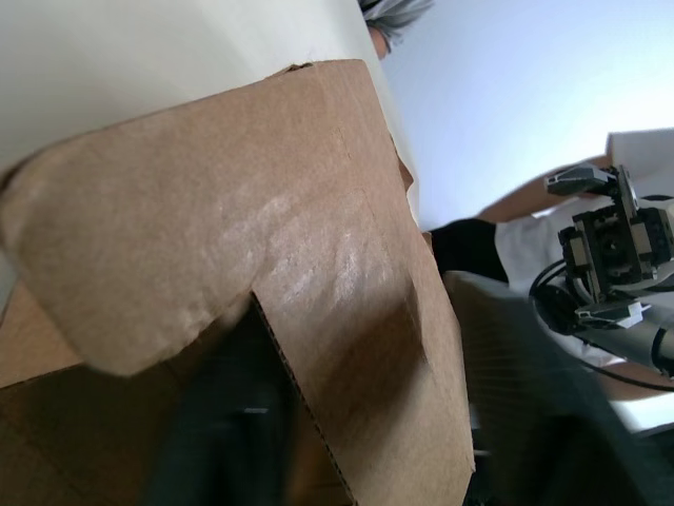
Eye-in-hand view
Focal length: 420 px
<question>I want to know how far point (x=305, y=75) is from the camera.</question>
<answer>3.2 in.</answer>
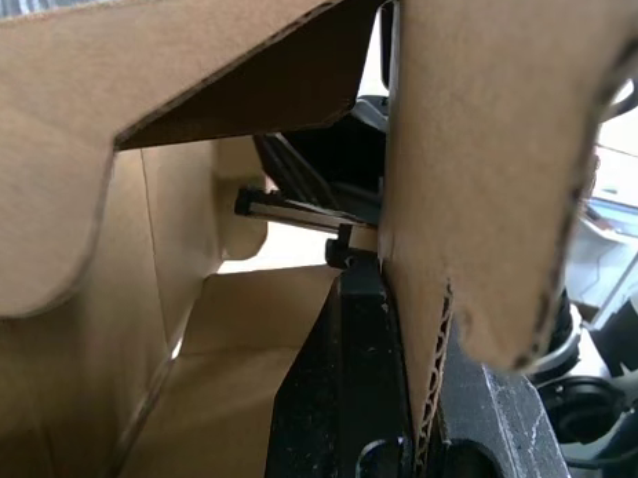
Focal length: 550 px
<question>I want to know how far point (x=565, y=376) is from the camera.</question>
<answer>12.2 in.</answer>
